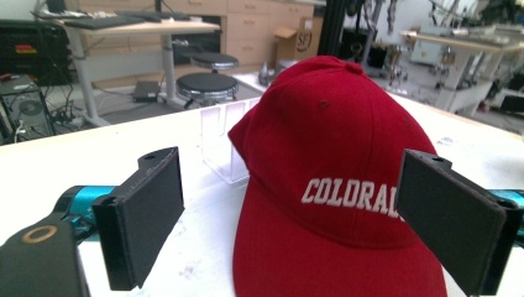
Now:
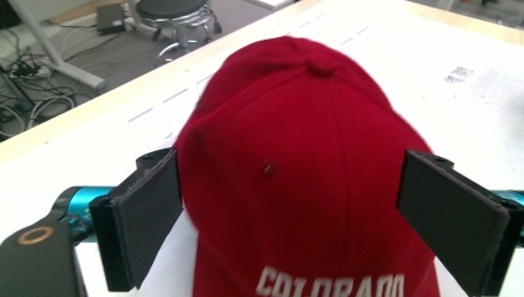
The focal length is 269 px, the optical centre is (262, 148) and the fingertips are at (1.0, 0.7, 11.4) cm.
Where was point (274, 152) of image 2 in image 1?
[328, 97]
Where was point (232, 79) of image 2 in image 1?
[295, 70]
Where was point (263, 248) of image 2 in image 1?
[312, 164]
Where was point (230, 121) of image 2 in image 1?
[298, 83]
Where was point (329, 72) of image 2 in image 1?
[359, 71]
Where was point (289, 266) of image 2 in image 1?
[329, 174]
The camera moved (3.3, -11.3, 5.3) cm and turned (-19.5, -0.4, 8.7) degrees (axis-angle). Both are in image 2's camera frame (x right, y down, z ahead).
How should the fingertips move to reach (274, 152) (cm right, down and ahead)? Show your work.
Match in image 1: (328, 97)
Lens distortion: small
Corrected for the turn = (328, 97) rotated by (19.5, 0.4, -8.7) degrees = (322, -20)
Parallax in y = -20 - 152 = -172 px
Pixels from centre = -20 - 148 = -168 px
Depth = (focal length * move down - pixels from centre * move ahead) / parallax = (269 * (-11.3) - (-168) * 5.3) / (-172) = (-3039.7 - (-890.4)) / (-172) = -2149.3 / (-172) = 12.5 cm
Right of the camera = (x - centre x) * depth / focal length = (274 - 262) * 12.5 / 269 = 0.6 cm
Down from the camera = (y - centre y) * depth / focal length = (152 - 148) * 12.5 / 269 = 0.2 cm
Offset = (right, down, depth) - fingertips = (0.6, 0.2, 12.5) - (1.0, 0.7, 11.4) = (-0.4, -0.5, 1.1) cm
Between the fingers? maybe
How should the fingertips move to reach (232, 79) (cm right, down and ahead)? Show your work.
Match in image 1: (295, 70)
Lens distortion: small
Corrected for the turn = (295, 70) rotated by (19.5, 0.4, -8.7) degrees = (281, -50)
Parallax in y = -50 - 79 = -129 px
Pixels from centre = -50 - 148 = -198 px
Depth = (focal length * move down - pixels from centre * move ahead) / parallax = (269 * (-11.3) - (-198) * 5.3) / (-129) = (-3039.7 - (-1049.4)) / (-129) = -1990.3 / (-129) = 15.4 cm
Right of the camera = (x - centre x) * depth / focal length = (232 - 262) * 15.4 / 269 = -1.7 cm
Down from the camera = (y - centre y) * depth / focal length = (79 - 148) * 15.4 / 269 = -4.0 cm
Offset = (right, down, depth) - fingertips = (-1.7, -4.0, 15.4) - (1.0, 0.7, 11.4) = (-2.7, -4.7, 4.0) cm
Between the fingers? no
